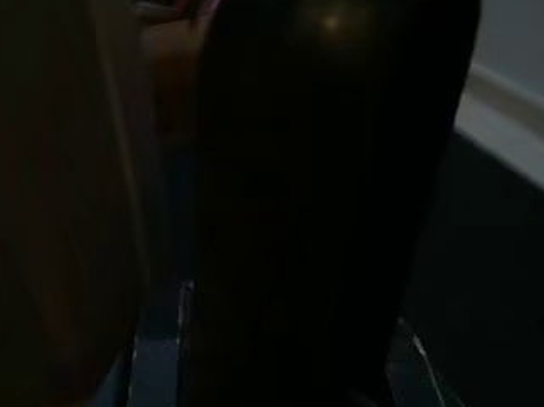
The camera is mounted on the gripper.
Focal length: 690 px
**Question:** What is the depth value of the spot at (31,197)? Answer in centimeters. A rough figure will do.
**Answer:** I'd estimate 88 centimeters.

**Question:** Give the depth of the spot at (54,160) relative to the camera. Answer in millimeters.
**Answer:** It's about 870 millimeters away.

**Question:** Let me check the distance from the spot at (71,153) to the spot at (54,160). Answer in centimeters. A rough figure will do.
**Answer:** Approximately 2 centimeters.

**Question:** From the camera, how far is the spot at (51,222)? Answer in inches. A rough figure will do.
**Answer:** I'd say 36 inches.

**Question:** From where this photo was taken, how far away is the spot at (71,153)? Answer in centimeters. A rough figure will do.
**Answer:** Close to 87 centimeters.

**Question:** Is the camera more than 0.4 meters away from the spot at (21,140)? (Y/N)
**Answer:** Y

